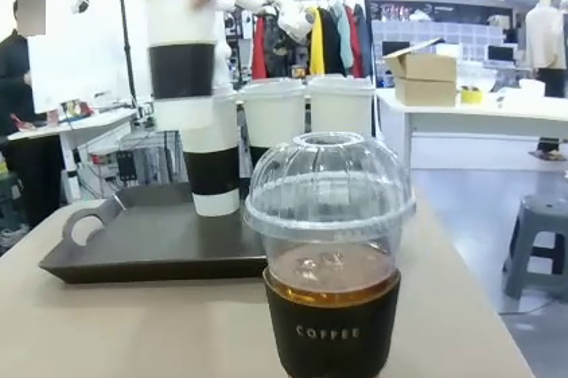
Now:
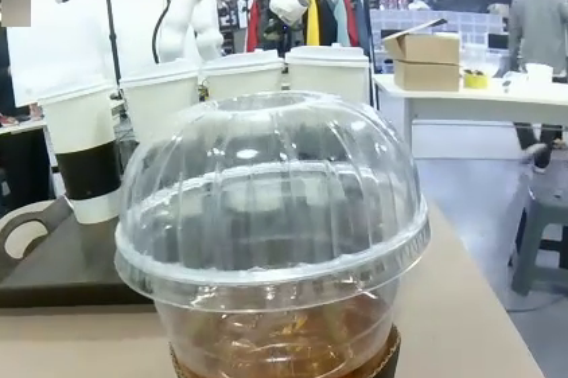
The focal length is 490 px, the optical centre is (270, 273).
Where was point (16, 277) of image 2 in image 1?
[87, 257]
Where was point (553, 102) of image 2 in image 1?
[546, 117]
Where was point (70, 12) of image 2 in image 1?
[85, 23]
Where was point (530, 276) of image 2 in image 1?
[523, 281]
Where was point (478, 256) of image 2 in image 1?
[473, 262]
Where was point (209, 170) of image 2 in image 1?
[305, 173]
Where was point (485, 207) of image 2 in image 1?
[481, 216]
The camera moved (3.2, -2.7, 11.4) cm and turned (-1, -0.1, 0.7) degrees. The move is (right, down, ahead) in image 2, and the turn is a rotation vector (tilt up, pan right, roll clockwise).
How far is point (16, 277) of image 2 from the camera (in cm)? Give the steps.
Same point in image 1: (87, 257)
Lens distortion: too large to triangulate
Depth by eye ≈ 45.1 cm
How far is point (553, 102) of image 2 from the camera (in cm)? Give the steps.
Same point in image 1: (546, 117)
Lens distortion: too large to triangulate
Depth by eye ≈ 137.2 cm
